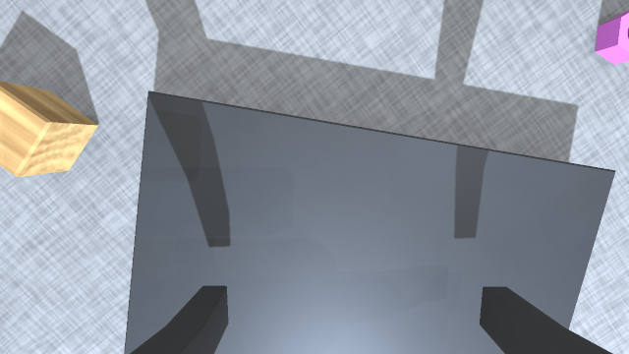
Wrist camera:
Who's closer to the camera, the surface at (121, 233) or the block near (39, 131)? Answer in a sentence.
The block near (39, 131) sits closer.
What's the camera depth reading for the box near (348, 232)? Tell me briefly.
Roughly 11.8 cm.
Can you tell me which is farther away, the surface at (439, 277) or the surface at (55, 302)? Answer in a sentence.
My answer is the surface at (55, 302).
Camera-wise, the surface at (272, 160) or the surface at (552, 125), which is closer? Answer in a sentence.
The surface at (272, 160) is in front.
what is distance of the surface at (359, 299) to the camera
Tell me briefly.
Approximately 12.2 cm.
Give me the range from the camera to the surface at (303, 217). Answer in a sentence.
The surface at (303, 217) sits about 11.7 cm away.
